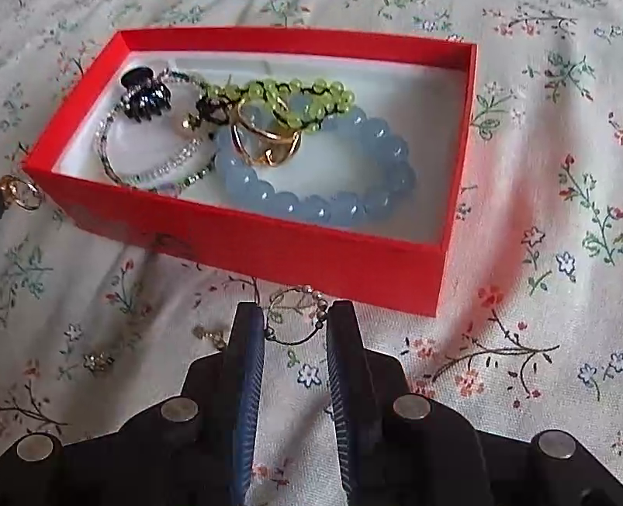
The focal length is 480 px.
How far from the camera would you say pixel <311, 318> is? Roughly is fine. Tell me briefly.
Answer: Maybe 188 millimetres.
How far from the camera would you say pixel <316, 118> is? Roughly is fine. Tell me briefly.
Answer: Maybe 166 millimetres.
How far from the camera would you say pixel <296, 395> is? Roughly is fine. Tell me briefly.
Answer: Maybe 176 millimetres.
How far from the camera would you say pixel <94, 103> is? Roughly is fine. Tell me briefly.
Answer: Maybe 212 millimetres.
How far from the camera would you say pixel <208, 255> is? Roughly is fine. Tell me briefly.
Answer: Maybe 196 millimetres.
